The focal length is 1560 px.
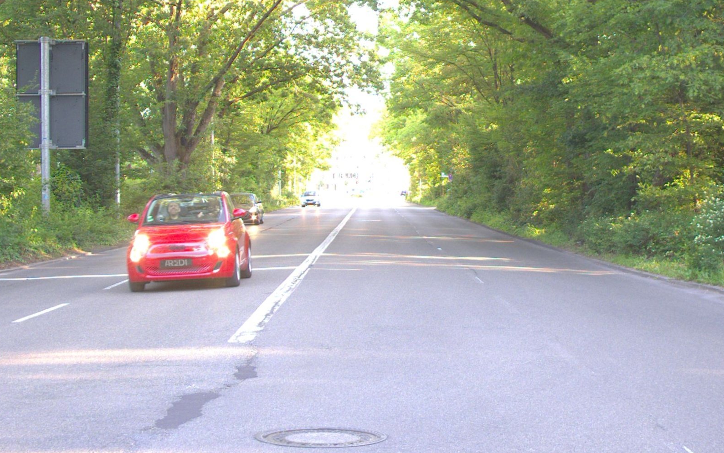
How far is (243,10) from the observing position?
72.1 metres

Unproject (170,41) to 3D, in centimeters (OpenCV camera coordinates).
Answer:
(-744, -711, 6069)

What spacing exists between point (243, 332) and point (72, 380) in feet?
12.8

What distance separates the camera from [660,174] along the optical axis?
3257 cm

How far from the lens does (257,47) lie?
71.0 metres

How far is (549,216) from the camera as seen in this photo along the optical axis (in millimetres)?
51217

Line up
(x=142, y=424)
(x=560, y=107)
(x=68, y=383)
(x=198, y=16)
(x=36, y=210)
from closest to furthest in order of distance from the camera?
(x=142, y=424), (x=68, y=383), (x=36, y=210), (x=560, y=107), (x=198, y=16)

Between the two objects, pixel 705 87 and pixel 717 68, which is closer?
pixel 705 87

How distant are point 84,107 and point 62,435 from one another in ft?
116

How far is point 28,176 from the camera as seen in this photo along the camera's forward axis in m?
37.5

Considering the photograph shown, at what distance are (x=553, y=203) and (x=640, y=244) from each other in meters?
20.4

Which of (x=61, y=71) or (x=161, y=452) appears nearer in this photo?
(x=161, y=452)

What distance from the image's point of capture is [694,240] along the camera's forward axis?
31.0 meters

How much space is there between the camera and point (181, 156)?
70523 mm

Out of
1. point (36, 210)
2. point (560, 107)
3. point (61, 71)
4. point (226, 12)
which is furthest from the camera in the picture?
point (226, 12)

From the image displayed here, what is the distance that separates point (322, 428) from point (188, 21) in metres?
59.9

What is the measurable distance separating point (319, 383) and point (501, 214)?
5600 centimetres

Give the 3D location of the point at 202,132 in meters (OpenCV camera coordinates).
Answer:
(-7.27, -4.29, 71.49)

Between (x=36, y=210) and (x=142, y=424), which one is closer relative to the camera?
(x=142, y=424)

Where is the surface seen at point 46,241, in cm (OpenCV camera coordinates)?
(-744, 34, 3692)

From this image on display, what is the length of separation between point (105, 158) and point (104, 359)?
36.8 metres

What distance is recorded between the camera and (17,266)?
32.3 meters

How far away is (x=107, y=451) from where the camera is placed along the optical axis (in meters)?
8.97
